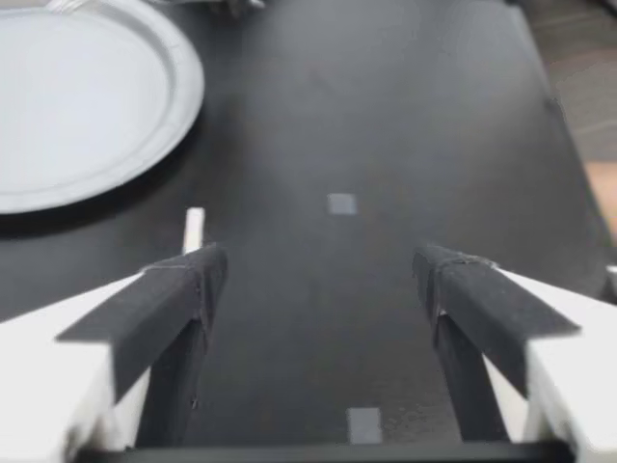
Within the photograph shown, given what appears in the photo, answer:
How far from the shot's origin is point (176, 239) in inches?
15.89

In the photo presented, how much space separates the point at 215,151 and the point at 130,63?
110 mm

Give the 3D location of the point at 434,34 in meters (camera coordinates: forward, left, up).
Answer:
(0.575, -0.100, 0.182)

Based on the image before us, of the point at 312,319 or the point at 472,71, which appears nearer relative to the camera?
the point at 312,319

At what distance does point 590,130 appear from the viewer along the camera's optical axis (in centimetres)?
154.0

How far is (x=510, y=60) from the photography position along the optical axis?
1.881 feet

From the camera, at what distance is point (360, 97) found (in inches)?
20.10

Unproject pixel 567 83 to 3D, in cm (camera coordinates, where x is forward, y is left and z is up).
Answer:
(163.8, -63.9, 38.6)

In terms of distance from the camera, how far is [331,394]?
0.362 metres

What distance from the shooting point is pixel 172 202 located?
0.420 meters

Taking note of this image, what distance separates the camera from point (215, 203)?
0.425m

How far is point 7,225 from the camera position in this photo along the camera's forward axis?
0.388 m

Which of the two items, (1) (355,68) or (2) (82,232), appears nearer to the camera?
(2) (82,232)

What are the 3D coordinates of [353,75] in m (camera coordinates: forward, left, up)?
(0.525, -0.022, 0.130)

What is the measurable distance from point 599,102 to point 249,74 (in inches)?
53.73

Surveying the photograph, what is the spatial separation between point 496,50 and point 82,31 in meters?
0.365

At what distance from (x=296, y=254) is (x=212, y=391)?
107 millimetres

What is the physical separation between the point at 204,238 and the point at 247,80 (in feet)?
0.518

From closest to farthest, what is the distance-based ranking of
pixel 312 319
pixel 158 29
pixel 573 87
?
pixel 312 319, pixel 158 29, pixel 573 87

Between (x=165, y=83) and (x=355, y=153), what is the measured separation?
0.519ft

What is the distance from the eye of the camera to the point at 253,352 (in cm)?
36.8

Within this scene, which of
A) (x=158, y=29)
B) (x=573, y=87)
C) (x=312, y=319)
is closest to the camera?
(x=312, y=319)

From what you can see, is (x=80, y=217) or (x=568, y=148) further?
(x=568, y=148)
